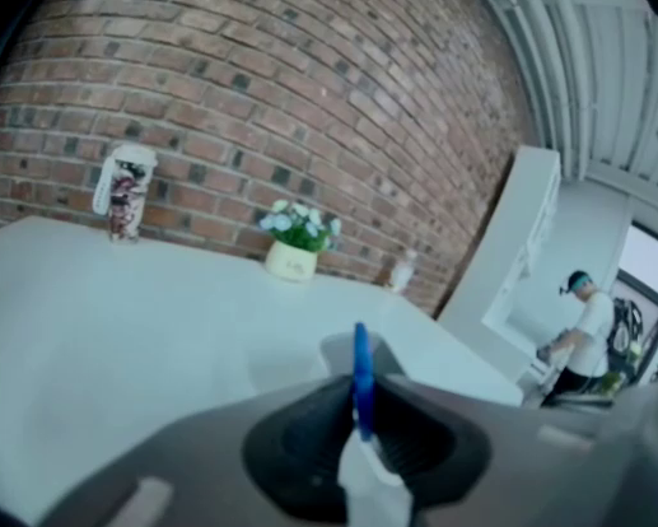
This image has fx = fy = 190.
How far from the camera would you say point (444, 267) is?
[A] 1.621 m
[B] 0.973 m
B
What's the distance from my viewpoint to point (498, 176)?
[A] 0.483 m
[B] 0.873 m
B
depth of point (252, 120)
[A] 0.242 m
[B] 0.395 m
B
Of point (456, 113) and point (253, 117), which one is farther from the camera?
[A] point (456, 113)
[B] point (253, 117)
A
What distance is point (439, 307) from the camera at?
[A] 0.614 m
[B] 1.146 m
B
How far from point (444, 267) is point (252, 120)?
[A] 1.084 m
[B] 2.106 m
A
For this image, determine the depth of point (533, 309).
[A] 2.410 m
[B] 1.195 m
B
